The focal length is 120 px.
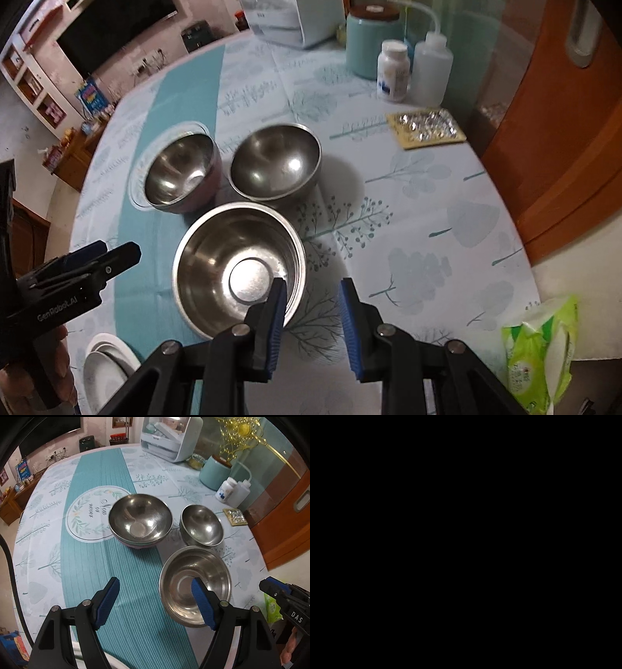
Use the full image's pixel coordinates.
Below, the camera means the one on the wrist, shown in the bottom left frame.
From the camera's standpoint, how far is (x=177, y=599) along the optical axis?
0.219 m

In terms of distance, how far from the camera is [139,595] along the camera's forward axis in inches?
8.42

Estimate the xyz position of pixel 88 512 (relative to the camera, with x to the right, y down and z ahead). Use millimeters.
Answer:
(-175, -96, 272)

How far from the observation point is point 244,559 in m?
0.286

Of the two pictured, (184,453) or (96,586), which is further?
(184,453)

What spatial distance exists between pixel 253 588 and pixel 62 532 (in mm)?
561

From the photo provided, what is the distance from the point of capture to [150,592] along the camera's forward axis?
0.219 meters

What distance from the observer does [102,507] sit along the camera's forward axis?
0.283m

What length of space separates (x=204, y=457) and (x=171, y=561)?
667 mm

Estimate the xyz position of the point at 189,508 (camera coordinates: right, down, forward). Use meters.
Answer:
(0.081, -0.091, 0.253)

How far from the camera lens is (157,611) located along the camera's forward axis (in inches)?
8.11

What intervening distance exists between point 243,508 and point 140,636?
22.93 inches

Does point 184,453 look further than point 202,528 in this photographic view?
Yes

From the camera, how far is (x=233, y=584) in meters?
0.248

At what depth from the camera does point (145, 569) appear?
0.777 feet

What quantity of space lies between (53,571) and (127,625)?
20.3 cm

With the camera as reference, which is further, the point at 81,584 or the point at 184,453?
the point at 184,453
